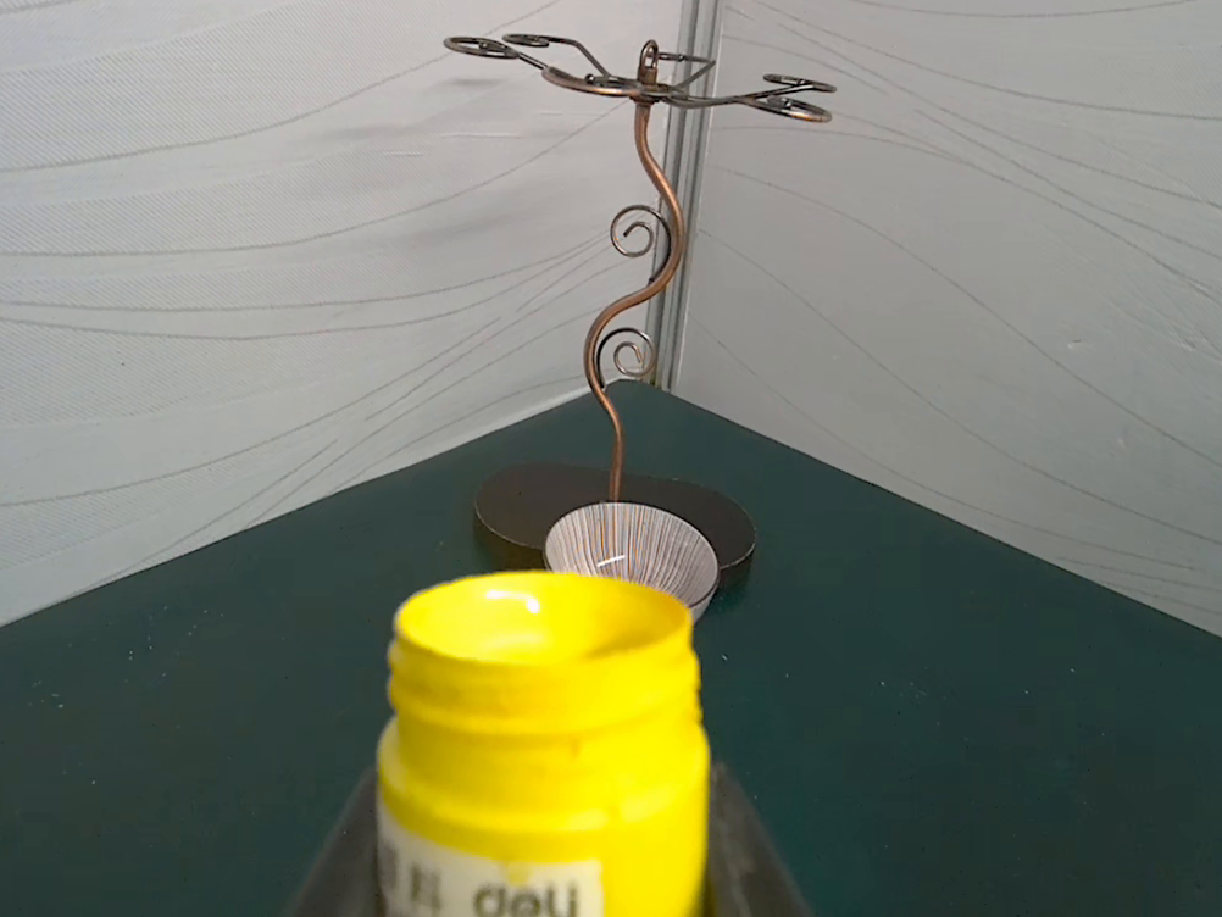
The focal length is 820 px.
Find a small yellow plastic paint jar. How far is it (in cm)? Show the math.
Pixel: (540, 757)
Edges: (380, 830), (705, 833)
Apparent span = √((705 - 380)² + (833 - 830)²) = 325 px
Real span ≈ 3.0 cm
Distance = focal length × real span / apparent span = 820 × 3.0 / 325 = 7.6 cm
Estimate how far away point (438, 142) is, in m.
0.653
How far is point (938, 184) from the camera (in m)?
0.696
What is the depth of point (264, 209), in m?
0.566
